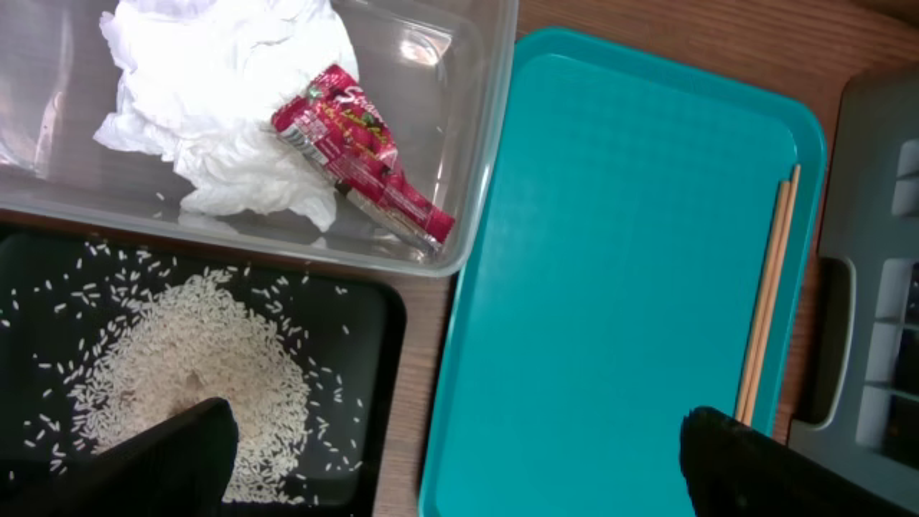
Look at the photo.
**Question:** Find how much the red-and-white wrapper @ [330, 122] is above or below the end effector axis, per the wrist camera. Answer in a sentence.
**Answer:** For the arm to point straight at the red-and-white wrapper, its up/down shift in the gripper's own frame is 2.1 cm up.

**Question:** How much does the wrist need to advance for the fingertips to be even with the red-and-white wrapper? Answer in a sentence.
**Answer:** For the fingertips to be even with the red-and-white wrapper, the arm must advance 23.0 cm.

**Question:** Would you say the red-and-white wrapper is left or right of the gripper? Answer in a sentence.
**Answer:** Relative to my fingers, the red-and-white wrapper is on my left.

